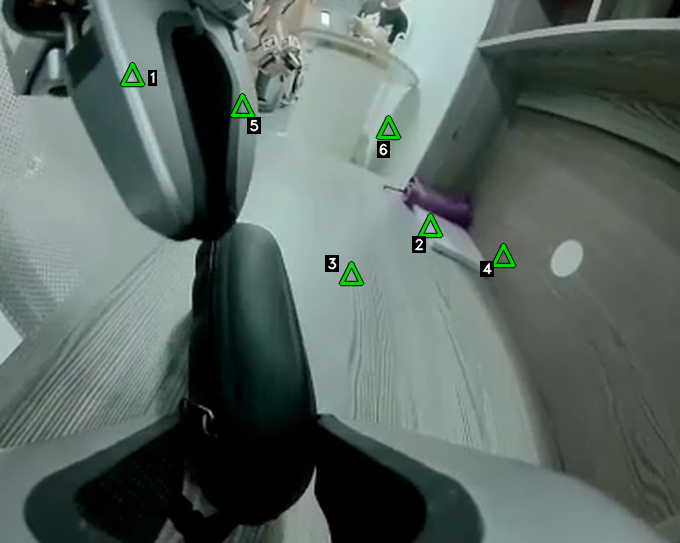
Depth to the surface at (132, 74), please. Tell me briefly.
Around 5.5 centimetres.
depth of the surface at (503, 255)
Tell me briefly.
That's 46.2 centimetres.
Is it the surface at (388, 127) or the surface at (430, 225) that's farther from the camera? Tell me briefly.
The surface at (388, 127) is the farther one.
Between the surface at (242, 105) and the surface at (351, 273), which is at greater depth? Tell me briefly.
My answer is the surface at (351, 273).
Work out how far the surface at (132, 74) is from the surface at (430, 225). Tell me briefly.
It comes to 50.0 centimetres.
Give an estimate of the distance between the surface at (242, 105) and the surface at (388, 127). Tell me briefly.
It's about 166.7 centimetres.
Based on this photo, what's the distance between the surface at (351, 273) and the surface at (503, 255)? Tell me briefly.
About 31.0 centimetres apart.
